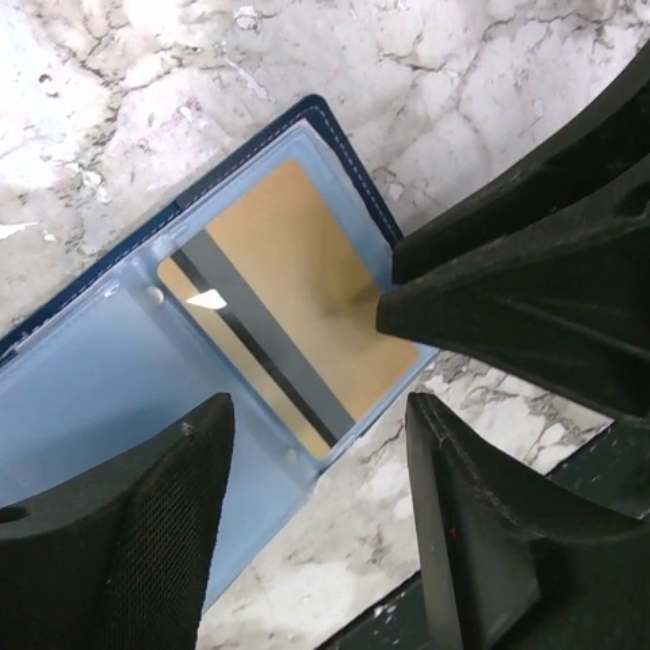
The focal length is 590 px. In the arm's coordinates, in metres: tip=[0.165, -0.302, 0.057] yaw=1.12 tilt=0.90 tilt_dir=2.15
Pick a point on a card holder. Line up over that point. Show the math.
Card holder: pixel (225, 304)
Spot straight below the gripper: (253, 377)
Offset right in the image ≈ -0.009 m
Offset up in the image ≈ 0.022 m
Image right, in the arm's axes = (cos(yaw), sin(yaw)) = (cos(1.12), sin(1.12)) = (0.436, 0.900)
Image up, in the arm's axes = (-sin(yaw), cos(yaw)) = (-0.900, 0.436)
Move = offset right × image right + offset up × image up = -0.009 × (0.436, 0.900) + 0.022 × (-0.900, 0.436) = (-0.024, 0.001) m
New position = tip + move = (0.165, -0.302) + (-0.024, 0.001) = (0.141, -0.301) m
Distance to move = √((-0.024)² + 0.001²) = 0.024 m
Lined up already (within 0.02 m)? 0.024 ≥ 0.02, so no
